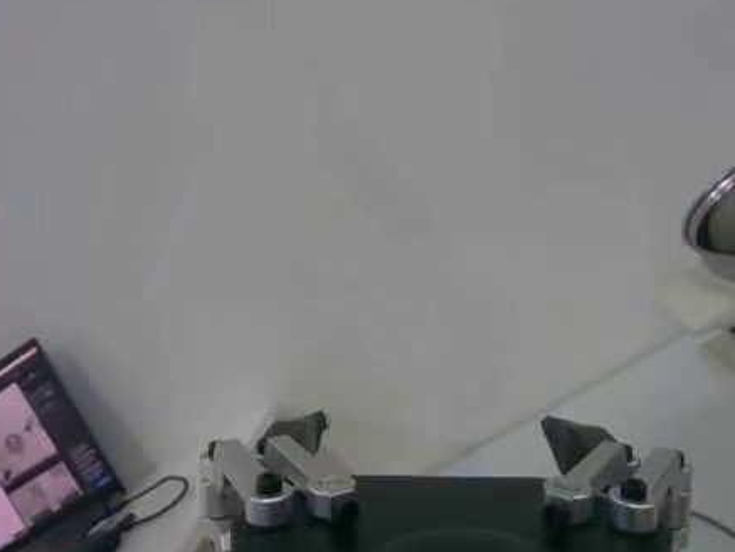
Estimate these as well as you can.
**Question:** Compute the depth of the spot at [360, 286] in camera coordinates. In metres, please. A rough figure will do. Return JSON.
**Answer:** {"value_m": 0.74}

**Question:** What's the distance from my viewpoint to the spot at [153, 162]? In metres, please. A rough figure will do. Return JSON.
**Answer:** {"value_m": 0.75}

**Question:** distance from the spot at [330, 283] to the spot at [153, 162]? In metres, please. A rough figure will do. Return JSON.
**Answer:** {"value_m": 0.28}

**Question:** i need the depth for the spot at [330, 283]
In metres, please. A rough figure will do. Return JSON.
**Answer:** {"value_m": 0.74}

